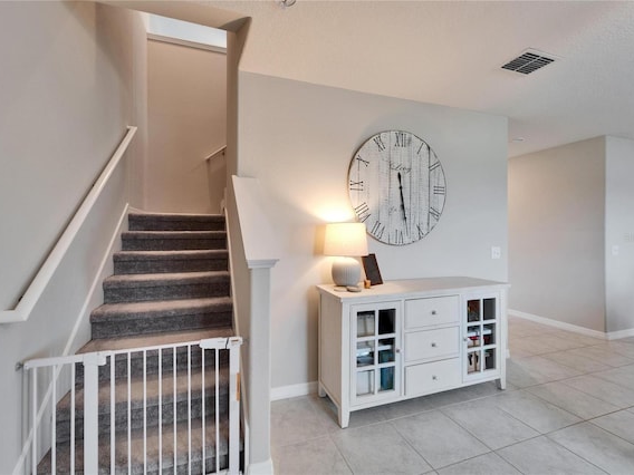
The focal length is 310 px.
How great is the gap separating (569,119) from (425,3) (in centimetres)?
260

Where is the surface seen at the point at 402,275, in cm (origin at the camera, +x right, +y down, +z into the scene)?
(75, 34, 279)

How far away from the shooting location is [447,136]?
9.82ft

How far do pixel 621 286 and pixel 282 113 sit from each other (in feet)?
14.8

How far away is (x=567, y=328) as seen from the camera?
4.11 meters

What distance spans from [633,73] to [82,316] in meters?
4.12

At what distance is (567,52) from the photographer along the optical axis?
2.08 metres

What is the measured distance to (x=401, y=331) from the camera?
2209mm

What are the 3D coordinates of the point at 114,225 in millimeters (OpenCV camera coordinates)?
(-1646, -95, 2467)

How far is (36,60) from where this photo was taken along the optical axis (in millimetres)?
1411

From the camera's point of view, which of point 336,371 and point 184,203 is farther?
point 184,203

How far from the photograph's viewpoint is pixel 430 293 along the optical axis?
229 centimetres

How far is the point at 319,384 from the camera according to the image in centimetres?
241

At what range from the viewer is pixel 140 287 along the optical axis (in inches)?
87.3

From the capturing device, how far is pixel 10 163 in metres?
1.24

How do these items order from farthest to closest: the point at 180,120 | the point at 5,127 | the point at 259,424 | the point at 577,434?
1. the point at 180,120
2. the point at 577,434
3. the point at 259,424
4. the point at 5,127

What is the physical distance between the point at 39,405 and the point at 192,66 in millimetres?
4126

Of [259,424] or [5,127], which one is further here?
[259,424]

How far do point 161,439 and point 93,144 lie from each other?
6.23 ft

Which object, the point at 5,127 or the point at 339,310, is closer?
the point at 5,127

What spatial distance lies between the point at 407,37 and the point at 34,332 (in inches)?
99.7

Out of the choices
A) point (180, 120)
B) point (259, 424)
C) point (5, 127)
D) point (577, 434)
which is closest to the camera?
point (5, 127)

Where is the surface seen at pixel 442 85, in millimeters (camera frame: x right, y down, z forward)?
(1011, -1232, 2552)
